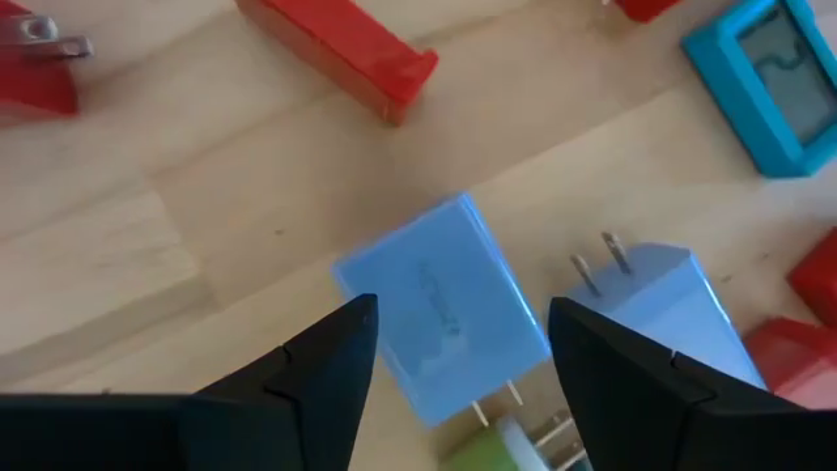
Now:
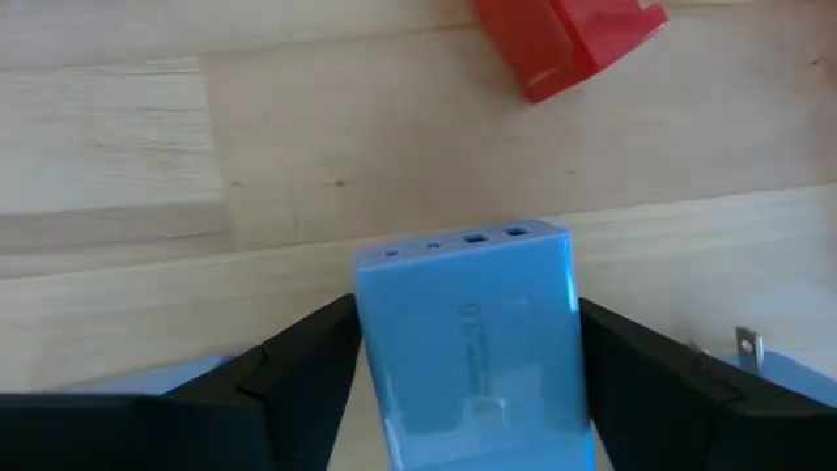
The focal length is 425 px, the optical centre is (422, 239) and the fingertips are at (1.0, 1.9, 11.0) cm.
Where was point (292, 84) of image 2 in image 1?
[222, 174]
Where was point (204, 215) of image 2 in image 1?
[190, 288]
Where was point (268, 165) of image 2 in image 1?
[225, 237]
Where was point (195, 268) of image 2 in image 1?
[197, 330]
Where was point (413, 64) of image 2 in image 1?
[305, 129]
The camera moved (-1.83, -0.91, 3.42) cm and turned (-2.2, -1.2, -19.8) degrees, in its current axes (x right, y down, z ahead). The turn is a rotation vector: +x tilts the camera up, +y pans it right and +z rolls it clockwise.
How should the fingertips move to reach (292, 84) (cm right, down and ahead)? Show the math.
Match in image 1: (222, 174)
Lens distortion: small
With the camera's turn undone = (222, 174) rotated by (2.2, 1.2, 19.8) degrees = (267, 96)
Parallax in x = 267 - 292 = -25 px
Pixels from centre = 267 - 422 = -155 px
Depth = (focal length × move right - pixels from centre × move ahead) / parallax = (425 × (-1.83) - (-155) × 3.42) / (-25) = (-777.75 - (-530.1)) / (-25) = -247.65 / (-25) = 9.9 cm
Right of the camera = (x - centre x) × depth / focal length = (292 - 422) × 9.9 / 425 = -3.0 cm
Down from the camera = (y - centre y) × depth / focal length = (84 - 239) × 9.9 / 425 = -3.6 cm
From the fingertips = (right, down, depth) - fingertips = (-3.0, -3.6, 9.9) - (1.0, 1.9, 11.0) = (-4.0, -5.5, -1.1) cm
Is that point where the fingertips would close? no
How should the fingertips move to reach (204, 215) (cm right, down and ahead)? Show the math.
Match in image 1: (190, 288)
Lens distortion: small
With the camera's turn undone = (190, 288) rotated by (2.2, 1.2, 19.8) degrees = (201, 192)
Parallax in y = 192 - 215 = -23 px
Pixels from centre = 192 - 239 = -47 px
Depth = (focal length × move down - pixels from centre × move ahead) / parallax = (425 × (-0.91) - (-47) × 3.42) / (-23) = (-386.75 - (-160.74)) / (-23) = -226.01 / (-23) = 9.8 cm
Right of the camera = (x - centre x) × depth / focal length = (204 - 422) × 9.8 / 425 = -5.0 cm
Down from the camera = (y - centre y) × depth / focal length = (215 - 239) × 9.8 / 425 = -0.6 cm
From the fingertips = (right, down, depth) - fingertips = (-5.0, -0.6, 9.8) - (1.0, 1.9, 11.0) = (-6.0, -2.5, -1.2) cm
Is that point where the fingertips would close? no
